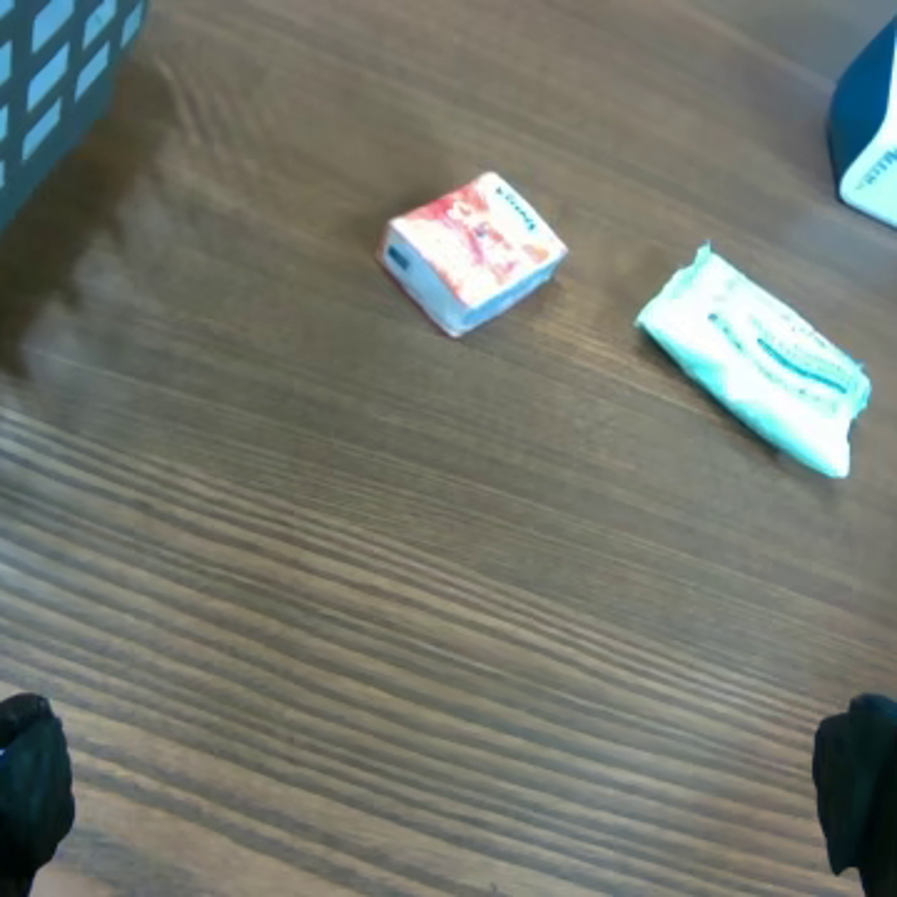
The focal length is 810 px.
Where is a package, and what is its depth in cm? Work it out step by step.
Position in the image: (472, 250)
Edges: (431, 205), (513, 303)
Size in the image = √((513 - 431)² + (303 - 205)²) = 128 px
True size ≈ 5.5 cm
Depth = focal length × true size / size in the image = 810 × 5.5 / 128 = 34.8 cm
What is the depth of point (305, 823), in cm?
24.7
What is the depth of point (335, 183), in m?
0.379
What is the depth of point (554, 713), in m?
0.294
